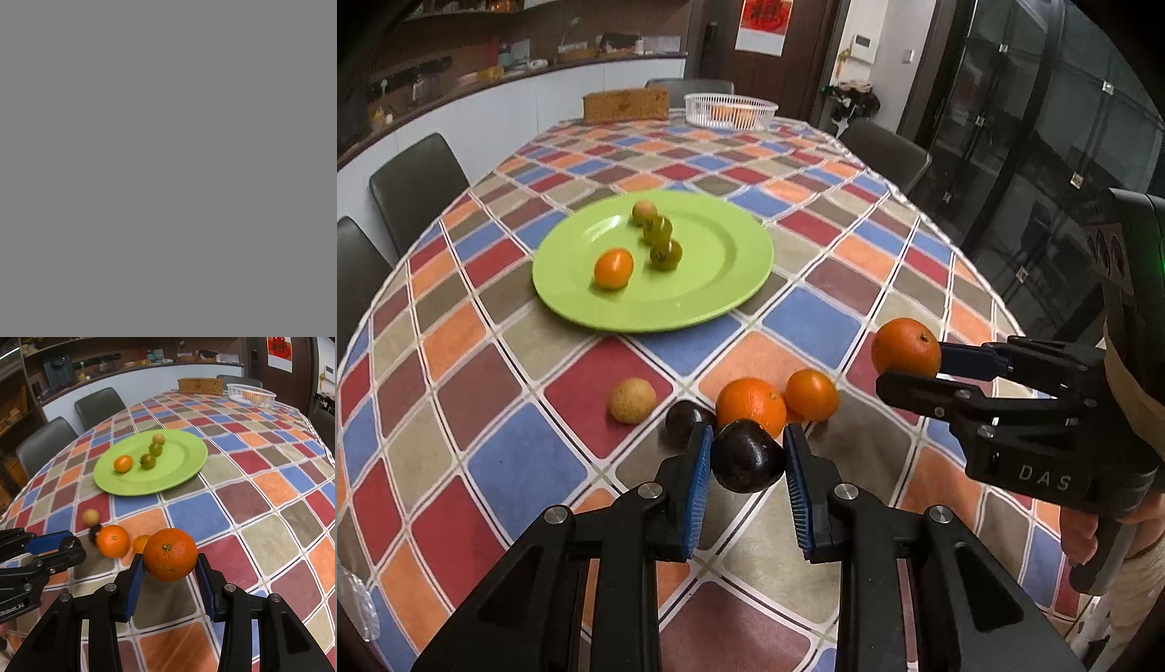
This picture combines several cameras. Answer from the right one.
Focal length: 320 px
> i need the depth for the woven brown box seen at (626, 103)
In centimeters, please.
63.8 centimeters
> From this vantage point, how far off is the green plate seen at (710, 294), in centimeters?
23.7 centimeters
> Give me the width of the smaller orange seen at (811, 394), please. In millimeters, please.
34 millimeters
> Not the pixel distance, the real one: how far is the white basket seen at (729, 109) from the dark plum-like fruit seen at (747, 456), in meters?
0.798 meters
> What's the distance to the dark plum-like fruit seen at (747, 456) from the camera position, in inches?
4.3 inches
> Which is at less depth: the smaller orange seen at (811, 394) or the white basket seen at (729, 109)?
The smaller orange
